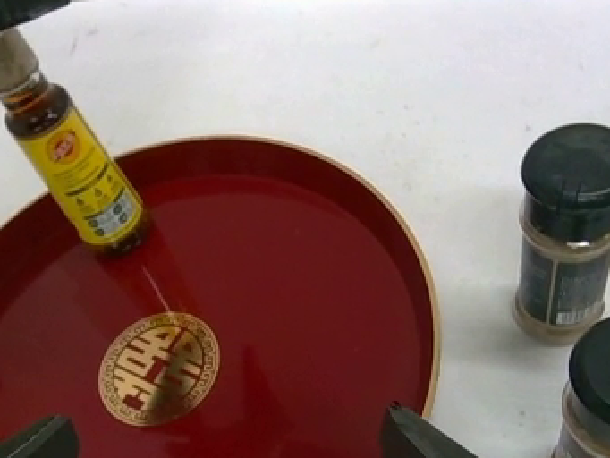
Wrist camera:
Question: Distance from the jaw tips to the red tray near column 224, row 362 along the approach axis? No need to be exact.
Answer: 0.15 metres

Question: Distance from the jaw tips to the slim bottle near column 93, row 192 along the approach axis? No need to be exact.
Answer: 0.23 metres

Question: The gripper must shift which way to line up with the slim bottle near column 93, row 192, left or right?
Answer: left

